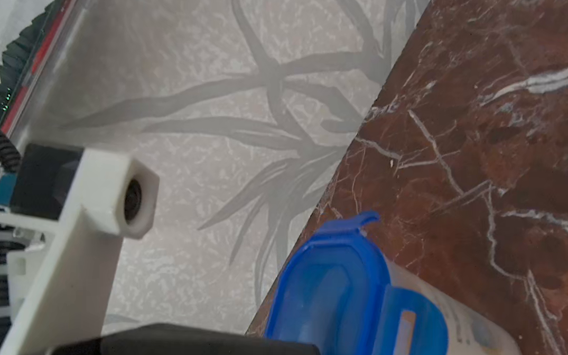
* **nearest to cam (the spot at (130, 139)|the spot at (435, 111)):** The spot at (435, 111)
* **the spot at (112, 180) observed depth:** 150 mm
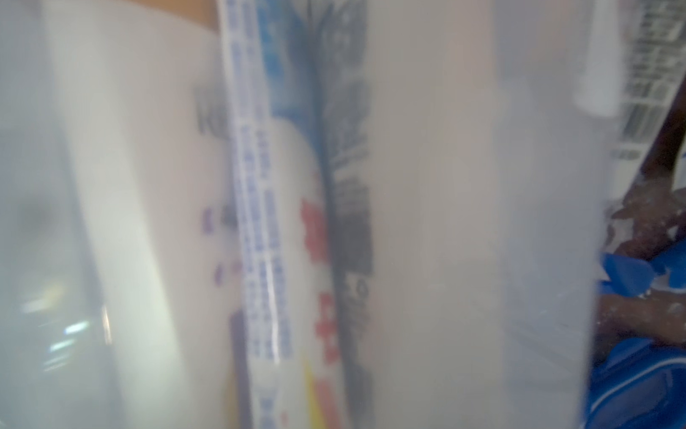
* **nearest to cam (the spot at (615, 257)|the spot at (613, 390)):** The spot at (615, 257)
* **the spot at (605, 18) observed depth:** 87 mm
